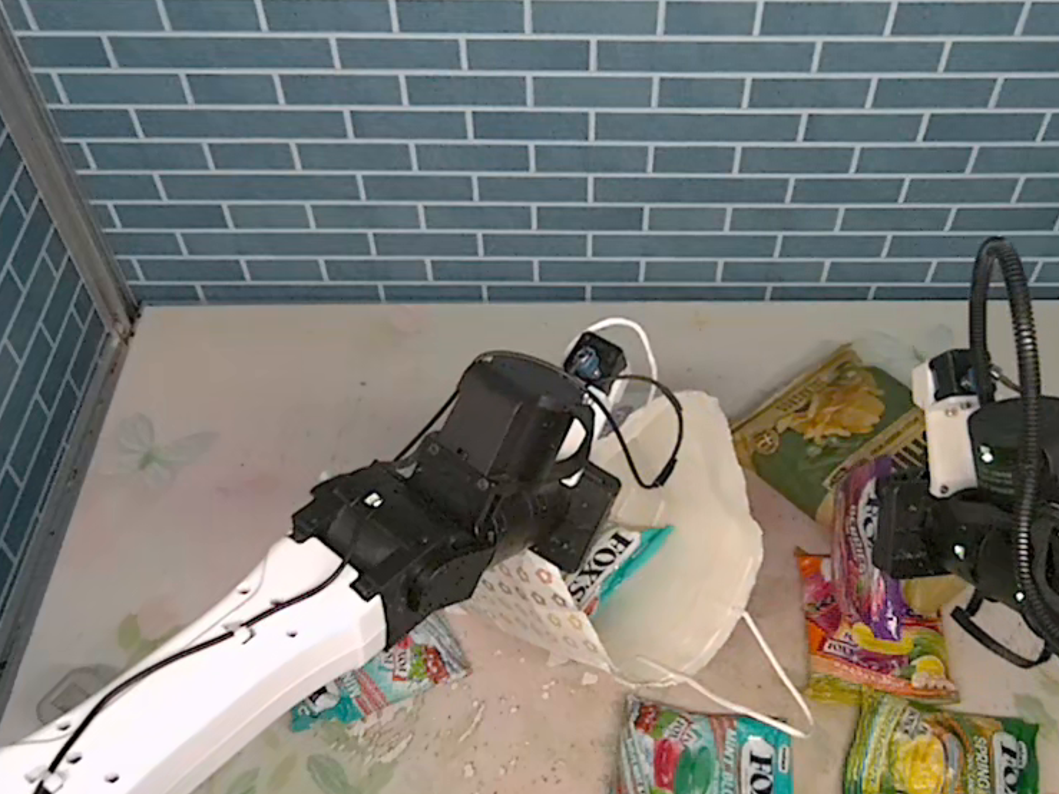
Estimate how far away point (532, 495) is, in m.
0.639
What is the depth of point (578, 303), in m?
1.289
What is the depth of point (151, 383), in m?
1.170
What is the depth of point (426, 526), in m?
0.533
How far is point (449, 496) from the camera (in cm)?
57.5
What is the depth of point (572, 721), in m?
0.921
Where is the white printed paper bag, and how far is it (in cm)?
(679, 622), 88.1 cm
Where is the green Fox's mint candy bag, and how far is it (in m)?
(432, 658), 0.927 m
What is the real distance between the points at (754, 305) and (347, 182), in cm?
48.8
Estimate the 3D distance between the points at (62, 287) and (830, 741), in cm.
92.1
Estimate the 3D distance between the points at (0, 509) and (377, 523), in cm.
67.9
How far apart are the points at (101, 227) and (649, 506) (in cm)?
69.8
